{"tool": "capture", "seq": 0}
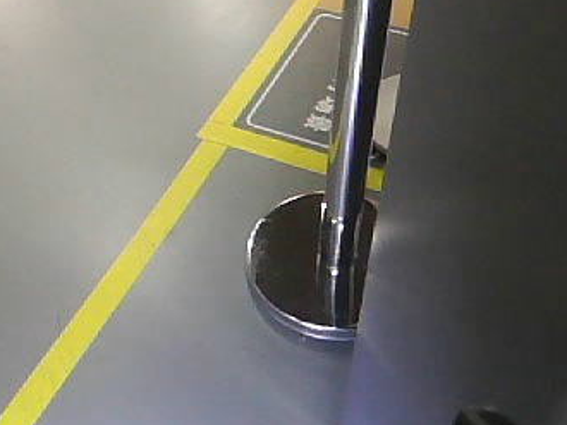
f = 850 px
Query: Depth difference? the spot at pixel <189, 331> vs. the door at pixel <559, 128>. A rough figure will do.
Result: 100 centimetres
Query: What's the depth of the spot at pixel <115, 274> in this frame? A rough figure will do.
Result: 145 centimetres
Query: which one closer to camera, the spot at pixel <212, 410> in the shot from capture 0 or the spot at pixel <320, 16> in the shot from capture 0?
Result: the spot at pixel <212, 410> in the shot from capture 0
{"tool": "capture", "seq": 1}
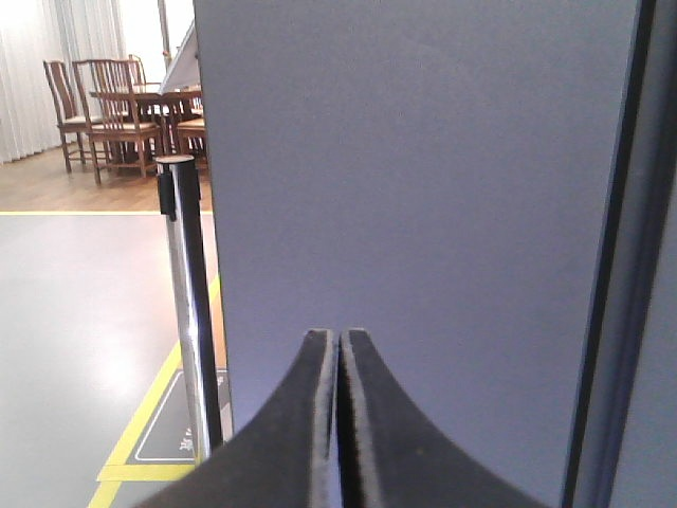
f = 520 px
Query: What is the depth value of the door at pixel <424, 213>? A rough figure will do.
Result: 50 centimetres
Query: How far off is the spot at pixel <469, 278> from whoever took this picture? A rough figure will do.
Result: 52 centimetres
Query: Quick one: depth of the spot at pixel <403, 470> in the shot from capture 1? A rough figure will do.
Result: 7 centimetres
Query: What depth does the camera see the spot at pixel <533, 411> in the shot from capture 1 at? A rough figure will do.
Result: 57 centimetres
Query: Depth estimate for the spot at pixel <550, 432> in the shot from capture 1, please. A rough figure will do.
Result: 58 centimetres
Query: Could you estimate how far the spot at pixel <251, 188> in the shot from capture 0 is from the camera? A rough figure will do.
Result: 159 centimetres
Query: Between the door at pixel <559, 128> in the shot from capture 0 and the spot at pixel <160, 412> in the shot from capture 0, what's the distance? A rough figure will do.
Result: 100 centimetres
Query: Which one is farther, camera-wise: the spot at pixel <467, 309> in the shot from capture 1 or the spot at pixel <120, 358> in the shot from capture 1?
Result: the spot at pixel <120, 358> in the shot from capture 1
